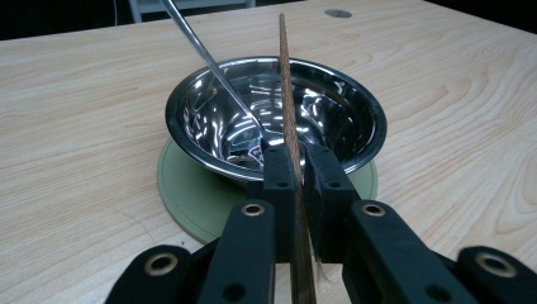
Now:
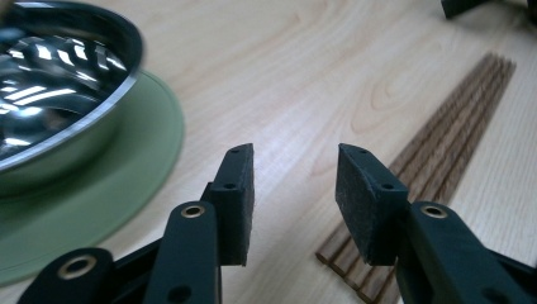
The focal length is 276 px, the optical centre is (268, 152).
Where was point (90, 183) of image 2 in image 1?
hidden
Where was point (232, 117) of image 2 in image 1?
[411, 168]
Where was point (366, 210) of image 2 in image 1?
on the gripper
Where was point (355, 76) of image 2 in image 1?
[515, 152]
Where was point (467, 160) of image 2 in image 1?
out of view
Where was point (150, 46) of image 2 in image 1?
hidden
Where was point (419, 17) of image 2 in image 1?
out of view
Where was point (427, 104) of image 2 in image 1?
out of view
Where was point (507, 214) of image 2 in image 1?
out of view
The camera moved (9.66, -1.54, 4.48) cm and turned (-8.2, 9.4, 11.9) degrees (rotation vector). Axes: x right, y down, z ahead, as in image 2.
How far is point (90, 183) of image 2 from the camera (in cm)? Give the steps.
Same point in image 1: hidden, so can't triangulate
Depth ≈ 14.1 cm
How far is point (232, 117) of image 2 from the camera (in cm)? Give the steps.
Same point in image 1: (411, 168)
Lens distortion: small
Corrected for the turn = (411, 168) rotated by (8.2, -9.4, -11.9) degrees = (355, 105)
Shift in x = 355 - 232 = 123 px
Pixels from centre = 355 - 268 = 87 px
Depth = (focal length · move right - pixels from centre · move ahead) / shift = (276 · 9.66 - 87 · 4.48) / 123 = (2666.16 - 389.76) / 123 = 2276.4 / 123 = 18.5 cm
